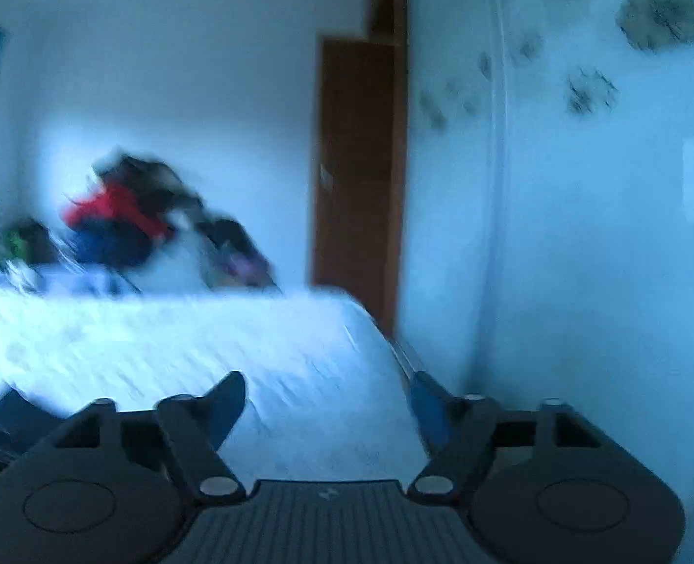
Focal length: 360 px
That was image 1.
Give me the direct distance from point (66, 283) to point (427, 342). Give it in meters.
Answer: 1.31 m.
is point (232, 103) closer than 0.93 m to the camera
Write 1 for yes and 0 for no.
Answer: 0
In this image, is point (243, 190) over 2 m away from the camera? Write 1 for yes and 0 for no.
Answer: 1
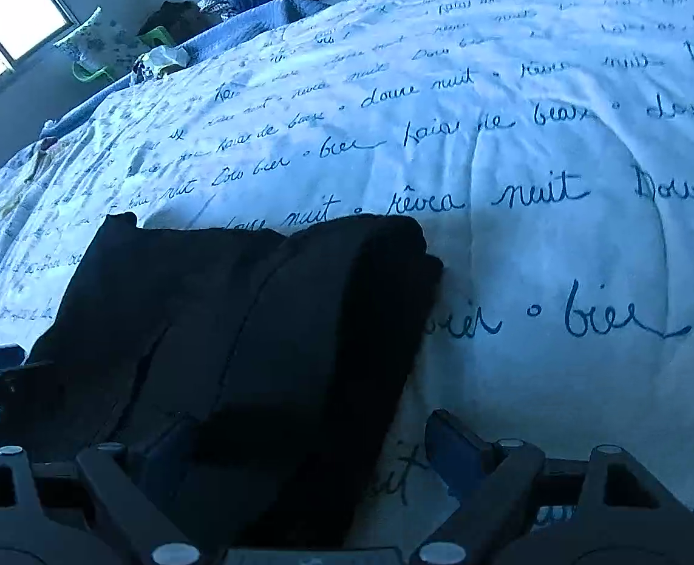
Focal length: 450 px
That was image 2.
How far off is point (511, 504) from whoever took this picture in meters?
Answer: 0.07 m.
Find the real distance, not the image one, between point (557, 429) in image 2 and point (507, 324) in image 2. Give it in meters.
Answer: 0.05 m.
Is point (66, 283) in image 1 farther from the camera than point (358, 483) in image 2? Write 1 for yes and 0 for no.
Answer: 1
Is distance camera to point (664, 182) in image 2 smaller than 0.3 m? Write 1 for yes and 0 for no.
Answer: 1
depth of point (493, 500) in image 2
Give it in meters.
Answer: 0.07 m.
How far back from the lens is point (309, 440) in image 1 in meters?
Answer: 0.38 m.
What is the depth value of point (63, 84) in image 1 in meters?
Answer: 2.01 m.
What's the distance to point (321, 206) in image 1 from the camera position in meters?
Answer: 2.45 m.
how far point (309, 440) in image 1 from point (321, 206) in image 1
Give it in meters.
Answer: 2.19 m.
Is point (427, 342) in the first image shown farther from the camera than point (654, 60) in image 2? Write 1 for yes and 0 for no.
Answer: 1
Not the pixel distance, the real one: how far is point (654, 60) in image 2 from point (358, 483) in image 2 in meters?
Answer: 0.34 m.
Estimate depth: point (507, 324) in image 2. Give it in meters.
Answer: 0.18 m.
